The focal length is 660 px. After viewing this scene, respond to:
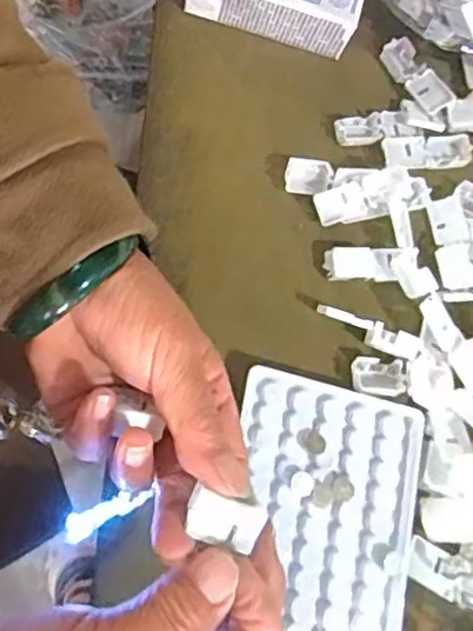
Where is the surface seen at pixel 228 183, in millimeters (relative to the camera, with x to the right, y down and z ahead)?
(-5, -82, 393)

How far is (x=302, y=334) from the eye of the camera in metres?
0.396

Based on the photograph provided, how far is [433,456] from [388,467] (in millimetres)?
26

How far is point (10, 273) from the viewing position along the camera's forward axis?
0.271m

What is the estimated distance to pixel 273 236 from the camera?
39.6 centimetres

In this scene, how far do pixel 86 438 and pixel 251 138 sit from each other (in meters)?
0.213

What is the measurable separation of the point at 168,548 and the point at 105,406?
5.4 centimetres

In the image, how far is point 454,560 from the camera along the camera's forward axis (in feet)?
1.235

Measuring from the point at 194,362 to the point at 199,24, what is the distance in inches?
9.67

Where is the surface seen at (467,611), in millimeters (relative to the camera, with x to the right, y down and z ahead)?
(110, 139, 384)

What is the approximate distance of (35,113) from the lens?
10.92 inches

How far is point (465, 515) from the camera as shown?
37.2 centimetres

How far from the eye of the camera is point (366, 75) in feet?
1.371

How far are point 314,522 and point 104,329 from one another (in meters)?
0.162

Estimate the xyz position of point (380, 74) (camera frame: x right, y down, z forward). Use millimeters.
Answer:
(93, -157, 419)

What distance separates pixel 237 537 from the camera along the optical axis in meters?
0.266

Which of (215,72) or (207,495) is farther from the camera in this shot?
(215,72)

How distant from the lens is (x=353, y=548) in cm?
36.9

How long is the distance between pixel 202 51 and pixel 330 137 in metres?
0.098

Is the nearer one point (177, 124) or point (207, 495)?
point (207, 495)
